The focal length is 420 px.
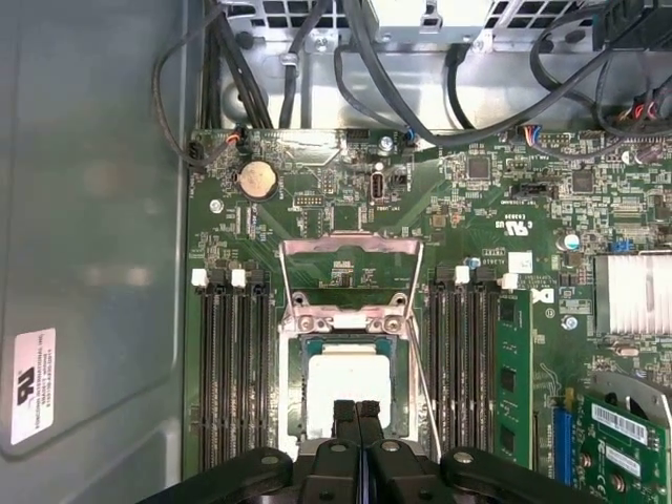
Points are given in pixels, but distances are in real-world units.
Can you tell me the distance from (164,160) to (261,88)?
82 mm

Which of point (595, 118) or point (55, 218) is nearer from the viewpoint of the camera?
point (55, 218)

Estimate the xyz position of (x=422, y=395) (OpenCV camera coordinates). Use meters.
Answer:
(0.048, 0.075, 0.224)

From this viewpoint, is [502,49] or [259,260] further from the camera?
[502,49]

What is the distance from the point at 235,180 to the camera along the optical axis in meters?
0.23

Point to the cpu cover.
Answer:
(352, 246)

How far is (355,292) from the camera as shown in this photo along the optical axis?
0.23m

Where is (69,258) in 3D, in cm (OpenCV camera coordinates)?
(-8.6, 0.1, 13.5)

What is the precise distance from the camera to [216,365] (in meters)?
0.23

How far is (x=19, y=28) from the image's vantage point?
11.0 centimetres

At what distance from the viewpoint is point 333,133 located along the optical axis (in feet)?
0.77

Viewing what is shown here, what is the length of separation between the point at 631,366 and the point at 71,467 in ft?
0.87

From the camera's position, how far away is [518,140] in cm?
22.9

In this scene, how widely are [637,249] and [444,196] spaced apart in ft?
0.36

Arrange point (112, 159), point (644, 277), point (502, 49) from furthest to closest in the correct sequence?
point (502, 49) → point (644, 277) → point (112, 159)

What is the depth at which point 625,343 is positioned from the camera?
0.22 metres

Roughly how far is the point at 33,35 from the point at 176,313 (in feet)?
0.46

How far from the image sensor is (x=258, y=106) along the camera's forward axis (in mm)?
246
